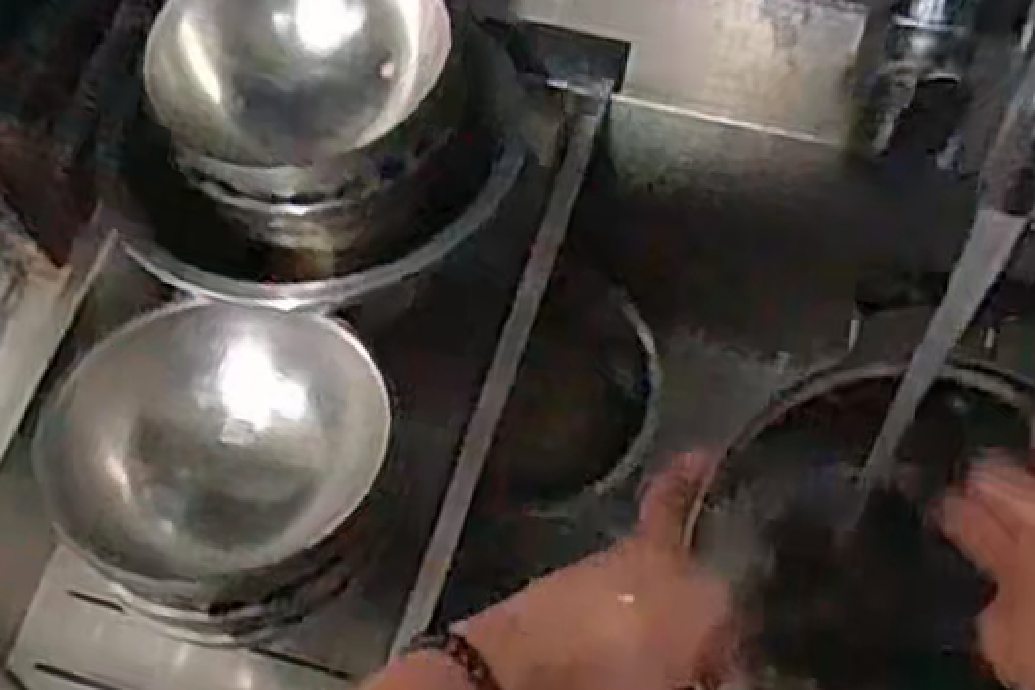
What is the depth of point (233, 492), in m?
0.481
